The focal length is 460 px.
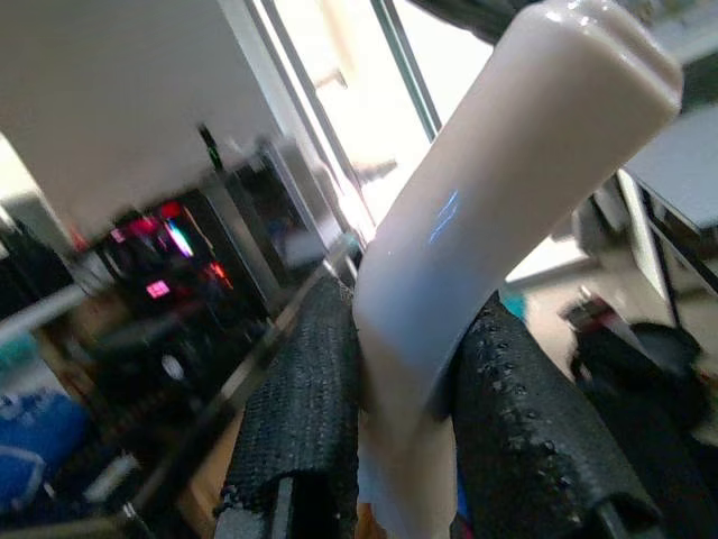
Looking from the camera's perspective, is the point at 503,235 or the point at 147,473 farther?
the point at 147,473

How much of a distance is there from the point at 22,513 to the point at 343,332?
110.3 cm

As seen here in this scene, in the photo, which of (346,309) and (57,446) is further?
(57,446)

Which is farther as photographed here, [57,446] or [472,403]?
[57,446]

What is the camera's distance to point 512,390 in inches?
2.41

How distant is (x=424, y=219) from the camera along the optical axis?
2.84 inches

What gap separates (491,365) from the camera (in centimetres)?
6.6

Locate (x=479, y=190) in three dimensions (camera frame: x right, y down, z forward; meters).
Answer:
(0.017, -0.011, 0.068)

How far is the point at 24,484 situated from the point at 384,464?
3.533 ft

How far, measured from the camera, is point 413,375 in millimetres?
79

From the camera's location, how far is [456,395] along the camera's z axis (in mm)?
76

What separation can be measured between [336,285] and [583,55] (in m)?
0.053

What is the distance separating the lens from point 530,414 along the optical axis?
0.189 feet

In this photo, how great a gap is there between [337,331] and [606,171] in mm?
48

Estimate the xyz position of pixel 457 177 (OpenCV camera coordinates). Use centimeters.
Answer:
(1.4, -1.3, 6.9)

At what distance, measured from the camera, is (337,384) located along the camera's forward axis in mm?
63

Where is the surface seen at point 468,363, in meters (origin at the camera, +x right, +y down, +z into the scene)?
(0.017, 0.016, 0.071)

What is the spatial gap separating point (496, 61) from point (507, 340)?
42 millimetres

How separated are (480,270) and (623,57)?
34mm

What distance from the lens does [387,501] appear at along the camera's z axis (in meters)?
0.095

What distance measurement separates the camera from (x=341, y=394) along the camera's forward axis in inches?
2.45
